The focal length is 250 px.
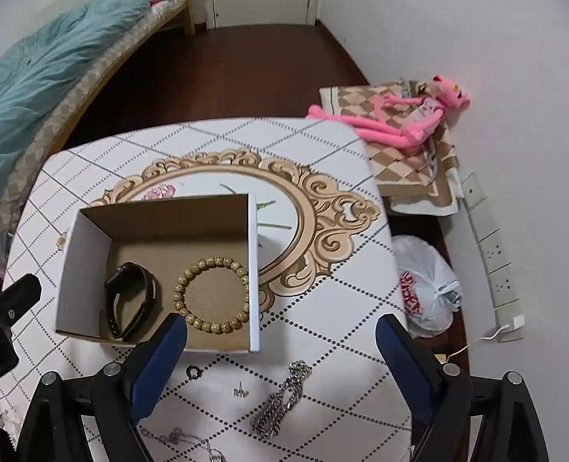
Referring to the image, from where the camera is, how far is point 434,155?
623 mm

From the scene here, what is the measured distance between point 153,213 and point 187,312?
0.097 meters

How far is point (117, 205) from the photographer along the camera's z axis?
0.192 metres

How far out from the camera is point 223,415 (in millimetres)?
177

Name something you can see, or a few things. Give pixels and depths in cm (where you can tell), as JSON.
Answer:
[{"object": "black watch band", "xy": [129, 300]}, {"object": "pink plush toy", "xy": [415, 134], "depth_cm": 52.3}, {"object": "wooden bead bracelet", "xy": [212, 291]}, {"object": "small black ring", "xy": [193, 371]}, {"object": "white plastic bag", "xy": [425, 288], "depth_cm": 51.2}, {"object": "thick silver chain", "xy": [278, 403]}]

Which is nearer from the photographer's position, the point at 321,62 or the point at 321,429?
the point at 321,429

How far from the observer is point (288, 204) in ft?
0.917

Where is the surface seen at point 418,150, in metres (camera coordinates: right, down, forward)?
(0.399, -0.245, 0.655)

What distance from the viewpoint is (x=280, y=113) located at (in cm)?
104.4

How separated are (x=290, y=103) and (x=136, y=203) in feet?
3.528

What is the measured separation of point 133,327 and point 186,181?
17.7 cm

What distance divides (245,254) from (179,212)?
76mm

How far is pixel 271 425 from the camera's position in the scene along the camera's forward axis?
0.175 meters

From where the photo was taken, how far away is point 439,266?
0.557 metres

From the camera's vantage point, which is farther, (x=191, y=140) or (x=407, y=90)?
(x=407, y=90)

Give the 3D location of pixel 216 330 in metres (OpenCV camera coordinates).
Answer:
(-0.061, 0.089, 0.208)

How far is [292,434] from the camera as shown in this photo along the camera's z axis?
17.3cm
